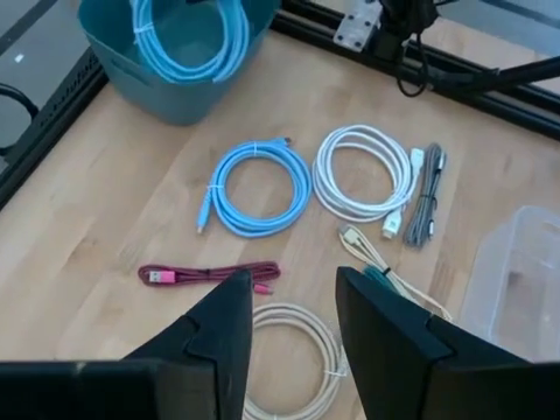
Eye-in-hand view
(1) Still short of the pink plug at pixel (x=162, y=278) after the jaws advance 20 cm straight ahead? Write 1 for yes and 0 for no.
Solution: 1
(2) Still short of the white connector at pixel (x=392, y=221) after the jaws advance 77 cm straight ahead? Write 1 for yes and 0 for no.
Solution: 0
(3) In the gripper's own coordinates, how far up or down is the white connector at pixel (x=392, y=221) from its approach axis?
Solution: 12.4 cm down
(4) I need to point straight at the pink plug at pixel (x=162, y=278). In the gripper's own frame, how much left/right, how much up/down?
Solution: 12.3 cm to the left, 16.7 cm down
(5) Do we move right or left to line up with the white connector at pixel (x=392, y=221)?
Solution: right
